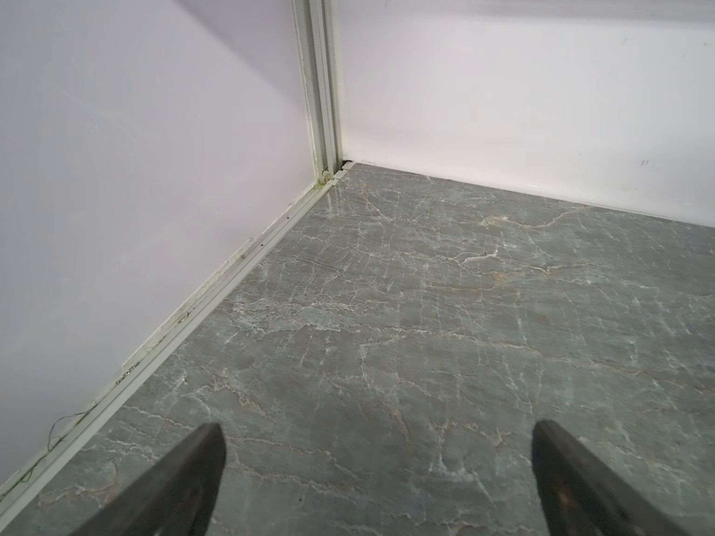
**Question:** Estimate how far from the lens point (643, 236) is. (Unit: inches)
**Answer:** 12.3 inches.

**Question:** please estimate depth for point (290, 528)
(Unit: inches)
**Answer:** 6.6 inches.

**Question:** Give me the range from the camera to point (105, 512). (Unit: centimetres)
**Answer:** 6.5 centimetres.

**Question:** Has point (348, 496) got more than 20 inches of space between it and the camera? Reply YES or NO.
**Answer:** NO.

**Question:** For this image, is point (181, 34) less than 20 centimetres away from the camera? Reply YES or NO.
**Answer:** NO.

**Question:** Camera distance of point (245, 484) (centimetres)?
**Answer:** 18.3 centimetres.

